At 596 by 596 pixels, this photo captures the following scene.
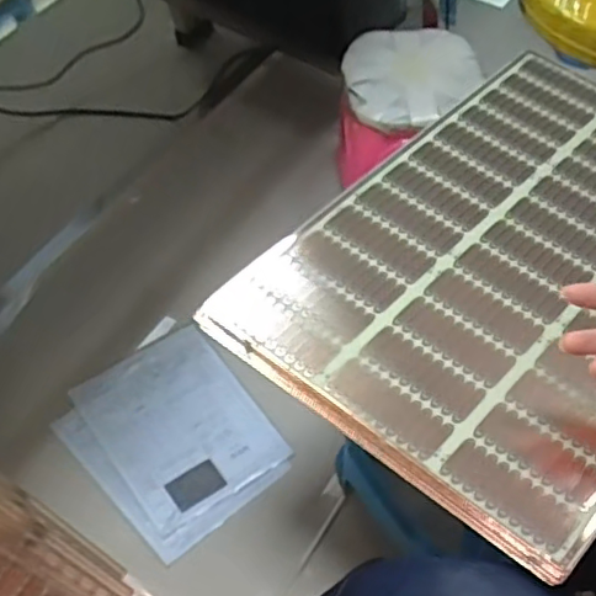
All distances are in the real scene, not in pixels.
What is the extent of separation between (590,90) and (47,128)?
1.098 m

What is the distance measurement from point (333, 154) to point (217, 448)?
63.8 cm

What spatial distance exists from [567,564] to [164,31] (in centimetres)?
140.7

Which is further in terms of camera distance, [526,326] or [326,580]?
[326,580]

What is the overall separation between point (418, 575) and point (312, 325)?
210 mm

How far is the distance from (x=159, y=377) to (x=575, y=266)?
72.3 cm

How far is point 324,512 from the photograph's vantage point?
0.996 metres

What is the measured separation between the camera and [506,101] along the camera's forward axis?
0.709 metres

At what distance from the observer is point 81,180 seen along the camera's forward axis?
161.7 centimetres

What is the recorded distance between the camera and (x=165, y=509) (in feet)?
3.210

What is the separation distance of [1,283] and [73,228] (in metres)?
0.318

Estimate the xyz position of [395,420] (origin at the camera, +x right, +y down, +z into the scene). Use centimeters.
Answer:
(7.0, 8.8, 50.0)

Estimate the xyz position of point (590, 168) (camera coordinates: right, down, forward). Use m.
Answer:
(0.273, -0.124, 0.643)

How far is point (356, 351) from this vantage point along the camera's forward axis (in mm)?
542

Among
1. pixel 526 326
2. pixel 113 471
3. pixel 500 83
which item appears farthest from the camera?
pixel 113 471

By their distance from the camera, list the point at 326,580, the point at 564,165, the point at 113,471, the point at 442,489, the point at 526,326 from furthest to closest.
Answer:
the point at 113,471, the point at 326,580, the point at 564,165, the point at 526,326, the point at 442,489

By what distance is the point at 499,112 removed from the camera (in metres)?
0.699

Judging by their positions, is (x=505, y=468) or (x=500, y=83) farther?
(x=500, y=83)

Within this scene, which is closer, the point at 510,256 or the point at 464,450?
the point at 464,450

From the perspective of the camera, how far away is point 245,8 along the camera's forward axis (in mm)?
1411

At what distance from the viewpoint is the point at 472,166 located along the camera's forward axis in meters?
0.654

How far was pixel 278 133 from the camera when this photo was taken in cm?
147.9

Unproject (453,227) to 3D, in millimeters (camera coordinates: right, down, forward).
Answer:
(136, -62, 613)
